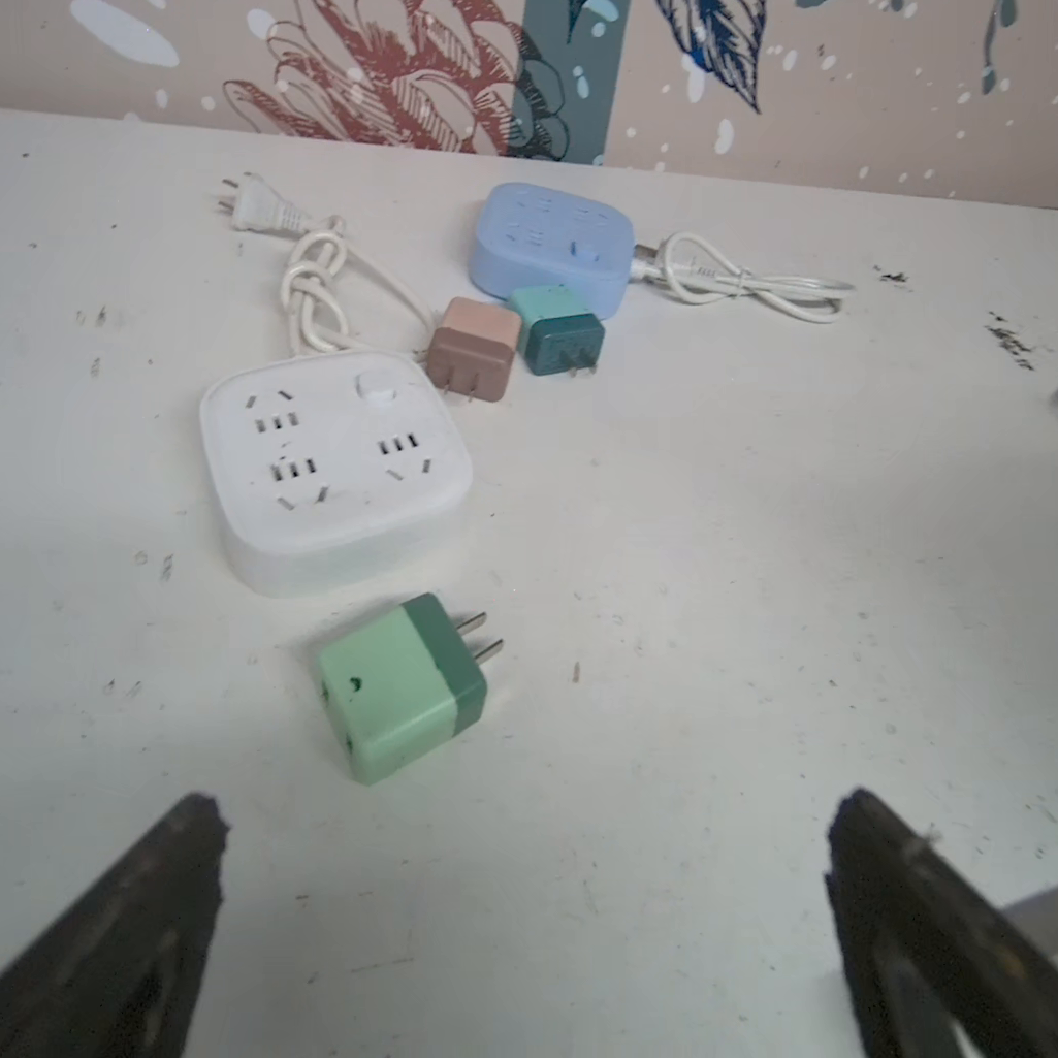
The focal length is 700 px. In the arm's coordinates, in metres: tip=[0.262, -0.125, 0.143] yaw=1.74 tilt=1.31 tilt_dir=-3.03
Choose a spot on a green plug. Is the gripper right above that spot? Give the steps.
Green plug: pixel (398, 671)
Going straight down, the gripper lands at: (419, 1036)
Error right in the image ≈ -0.017 m
Error up in the image ≈ 0.081 m
Image right, in the arm's axes = (cos(yaw), sin(yaw)) = (cos(1.74), sin(1.74)) = (-0.168, 0.986)
Image up, in the arm's axes = (-sin(yaw), cos(yaw)) = (-0.986, -0.168)
Move = error right × image right + error up × image up = -0.017 × (-0.168, 0.986) + 0.081 × (-0.986, -0.168) = (-0.077, -0.030) m
Goal = tip + move = (0.262, -0.125) + (-0.077, -0.030) = (0.185, -0.155) m
Distance to move = √((-0.077)² + (-0.030)²) = 0.083 m
Lined up (within 0.02 m)? 0.083 ≥ 0.02, so no
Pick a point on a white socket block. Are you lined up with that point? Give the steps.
White socket block: pixel (337, 456)
Going straight down, the gripper lands at: (419, 1036)
Error right in the image ≈ -0.051 m
Error up in the image ≈ 0.161 m
Image right, in the arm's axes = (cos(yaw), sin(yaw)) = (cos(1.74), sin(1.74)) = (-0.168, 0.986)
Image up, in the arm's axes = (-sin(yaw), cos(yaw)) = (-0.986, -0.168)
Move = error right × image right + error up × image up = -0.051 × (-0.168, 0.986) + 0.161 × (-0.986, -0.168) = (-0.150, -0.077) m
Goal = tip + move = (0.262, -0.125) + (-0.150, -0.077) = (0.112, -0.202) m
Distance to move = √((-0.150)² + (-0.077)²) = 0.169 m
Lined up (within 0.02 m)? 0.169 ≥ 0.02, so no
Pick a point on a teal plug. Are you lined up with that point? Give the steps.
Teal plug: pixel (557, 323)
Going straight down, the gripper lands at: (419, 1036)
Error right in the image ≈ 0.045 m
Error up in the image ≈ 0.275 m
Image right, in the arm's axes = (cos(yaw), sin(yaw)) = (cos(1.74), sin(1.74)) = (-0.168, 0.986)
Image up, in the arm's axes = (-sin(yaw), cos(yaw)) = (-0.986, -0.168)
Move = error right × image right + error up × image up = 0.045 × (-0.168, 0.986) + 0.275 × (-0.986, -0.168) = (-0.279, -0.002) m
Goal = tip + move = (0.262, -0.125) + (-0.279, -0.002) = (-0.017, -0.127) m
Distance to move = √((-0.279)² + (-0.002)²) = 0.279 m
Lined up (within 0.02 m)? 0.279 ≥ 0.02, so no
